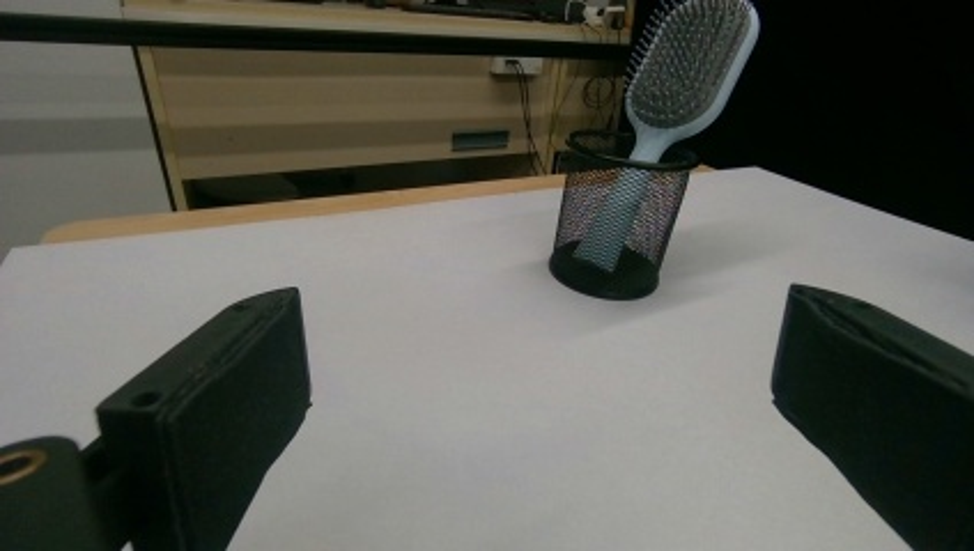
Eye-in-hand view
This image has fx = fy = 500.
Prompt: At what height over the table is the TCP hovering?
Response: 0.116 m

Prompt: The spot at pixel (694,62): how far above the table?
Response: 0.151 m

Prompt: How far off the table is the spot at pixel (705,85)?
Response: 0.138 m

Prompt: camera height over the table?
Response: 0.176 m

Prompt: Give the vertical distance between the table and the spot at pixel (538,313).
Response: 0.000 m

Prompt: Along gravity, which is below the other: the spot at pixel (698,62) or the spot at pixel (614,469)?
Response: the spot at pixel (614,469)

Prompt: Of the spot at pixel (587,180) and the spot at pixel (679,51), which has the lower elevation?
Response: the spot at pixel (587,180)

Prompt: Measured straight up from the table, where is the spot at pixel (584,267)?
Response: 0.018 m

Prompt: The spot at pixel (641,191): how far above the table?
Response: 0.079 m

